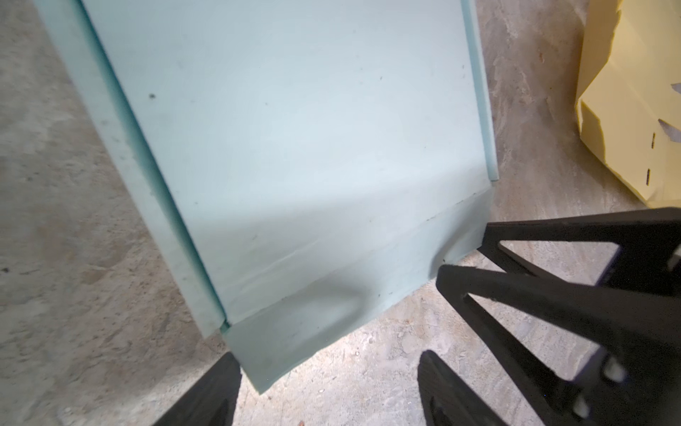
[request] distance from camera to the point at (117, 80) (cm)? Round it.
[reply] Estimated at 6 centimeters.
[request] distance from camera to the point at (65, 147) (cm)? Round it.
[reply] Estimated at 10 centimeters.
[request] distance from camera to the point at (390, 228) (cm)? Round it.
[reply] Estimated at 11 centimeters.
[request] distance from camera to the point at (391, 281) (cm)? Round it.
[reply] Estimated at 12 centimeters.
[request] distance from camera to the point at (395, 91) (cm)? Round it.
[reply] Estimated at 10 centimeters.
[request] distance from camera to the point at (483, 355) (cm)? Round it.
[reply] Estimated at 19 centimeters.
